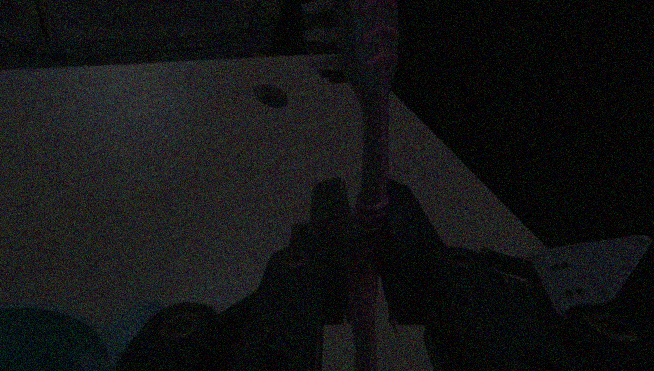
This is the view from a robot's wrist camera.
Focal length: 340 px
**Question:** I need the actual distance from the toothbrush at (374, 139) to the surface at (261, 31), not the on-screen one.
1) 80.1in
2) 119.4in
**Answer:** 1

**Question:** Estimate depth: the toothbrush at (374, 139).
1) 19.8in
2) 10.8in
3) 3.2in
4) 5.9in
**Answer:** 3

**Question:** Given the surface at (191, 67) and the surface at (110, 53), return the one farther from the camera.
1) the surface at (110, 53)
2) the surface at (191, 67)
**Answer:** 1

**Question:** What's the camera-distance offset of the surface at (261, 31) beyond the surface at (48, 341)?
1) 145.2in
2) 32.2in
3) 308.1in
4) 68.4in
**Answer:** 4

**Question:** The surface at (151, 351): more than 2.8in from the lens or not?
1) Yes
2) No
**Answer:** 2

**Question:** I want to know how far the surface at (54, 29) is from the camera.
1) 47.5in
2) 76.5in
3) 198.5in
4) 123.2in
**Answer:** 1

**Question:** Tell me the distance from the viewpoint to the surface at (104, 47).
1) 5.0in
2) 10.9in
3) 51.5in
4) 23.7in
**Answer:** 3

